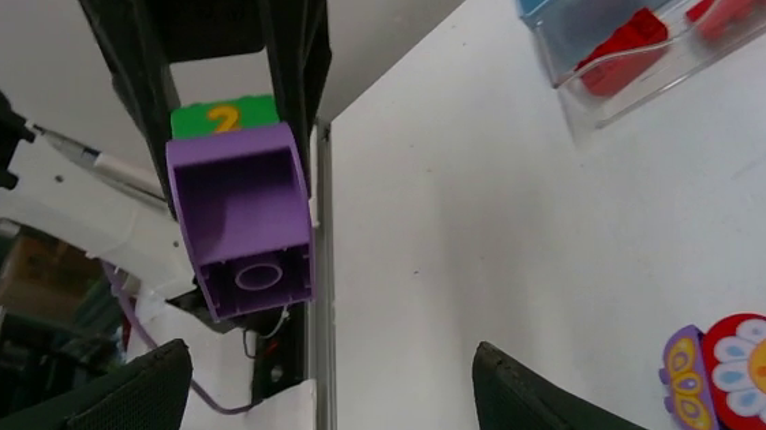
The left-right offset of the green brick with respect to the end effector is 0.042 m to the left.
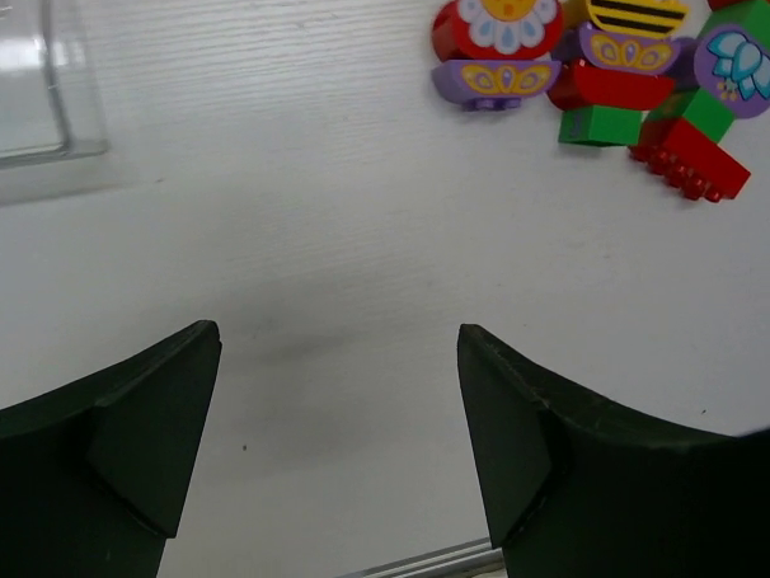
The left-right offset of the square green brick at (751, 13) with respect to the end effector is 0.234 m to the right.
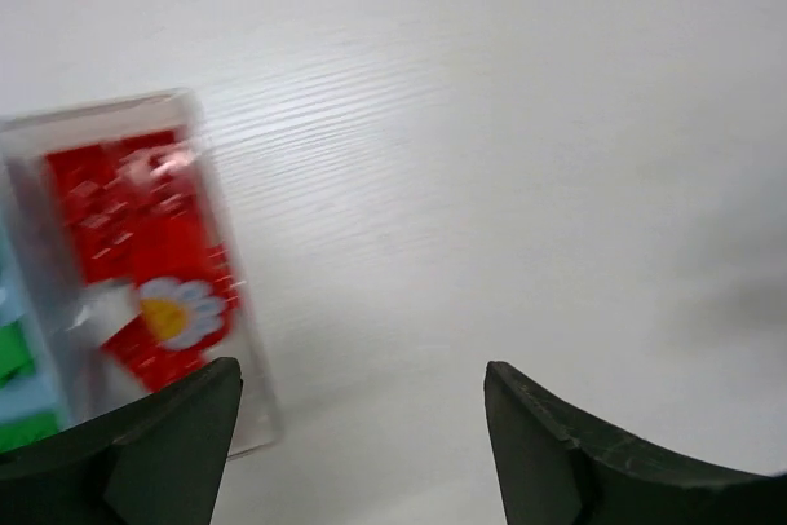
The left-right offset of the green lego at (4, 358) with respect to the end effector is 0.165 m to the left.
